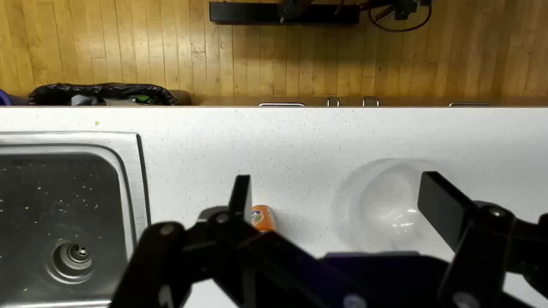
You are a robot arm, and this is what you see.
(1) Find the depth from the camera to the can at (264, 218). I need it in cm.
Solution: Estimated at 54.6 cm.
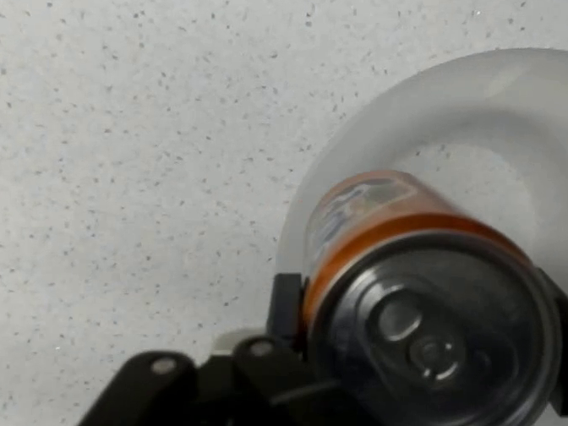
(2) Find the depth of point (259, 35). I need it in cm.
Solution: Estimated at 32.6 cm.
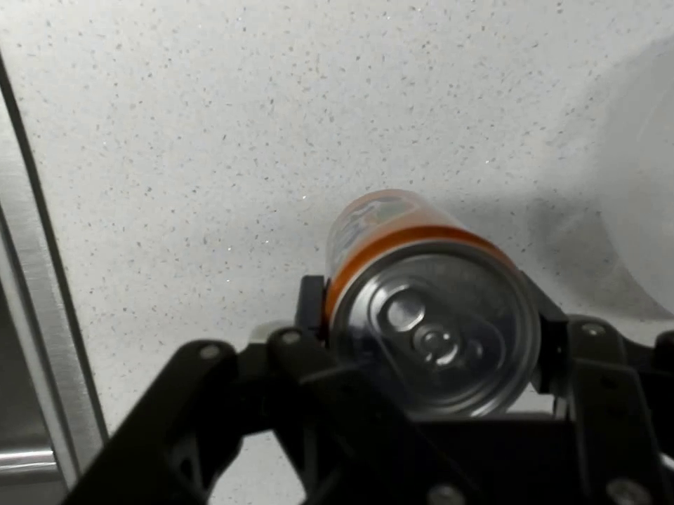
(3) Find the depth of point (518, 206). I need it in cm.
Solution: Estimated at 37.3 cm.
